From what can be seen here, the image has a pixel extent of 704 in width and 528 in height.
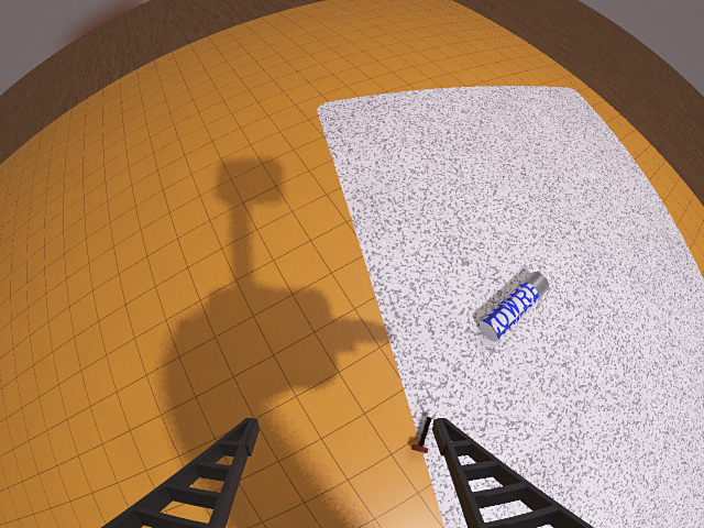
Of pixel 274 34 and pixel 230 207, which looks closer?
pixel 230 207

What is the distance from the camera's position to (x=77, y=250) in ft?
0.954

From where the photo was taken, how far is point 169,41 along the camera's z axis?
6.117 feet

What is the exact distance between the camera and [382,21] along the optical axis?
0.492 meters

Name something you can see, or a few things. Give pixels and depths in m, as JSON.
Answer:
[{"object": "battery", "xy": [514, 307], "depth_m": 0.240}, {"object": "bolt", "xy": [422, 438], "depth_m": 0.212}]

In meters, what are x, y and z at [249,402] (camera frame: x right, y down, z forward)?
(-0.077, 0.103, 0.231)

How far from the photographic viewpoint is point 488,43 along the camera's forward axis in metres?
0.467

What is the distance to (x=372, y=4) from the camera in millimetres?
532

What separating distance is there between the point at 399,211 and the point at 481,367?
154mm

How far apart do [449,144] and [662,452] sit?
398 mm

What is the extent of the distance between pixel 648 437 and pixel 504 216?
26.6cm

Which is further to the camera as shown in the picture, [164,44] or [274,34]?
[164,44]

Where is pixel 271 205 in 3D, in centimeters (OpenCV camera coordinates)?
(-7.6, -5.5, 30.9)

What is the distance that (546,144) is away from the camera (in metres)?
0.351

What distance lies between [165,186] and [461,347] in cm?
33.3

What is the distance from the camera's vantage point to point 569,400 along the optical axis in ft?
0.735

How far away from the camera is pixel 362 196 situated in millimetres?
312
